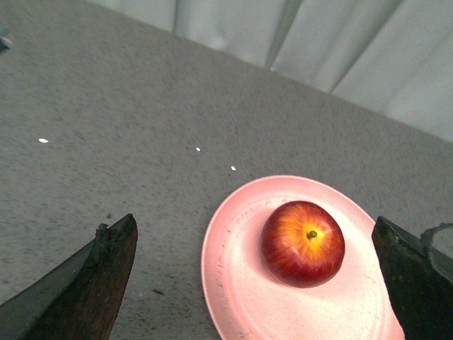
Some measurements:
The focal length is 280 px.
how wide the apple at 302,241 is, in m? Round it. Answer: Best guess: 0.07m.
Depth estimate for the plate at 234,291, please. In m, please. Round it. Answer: I'd estimate 0.27m.
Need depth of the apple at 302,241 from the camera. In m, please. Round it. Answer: Roughly 0.25m.
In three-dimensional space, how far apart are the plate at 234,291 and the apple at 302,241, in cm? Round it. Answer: The distance is about 8cm.
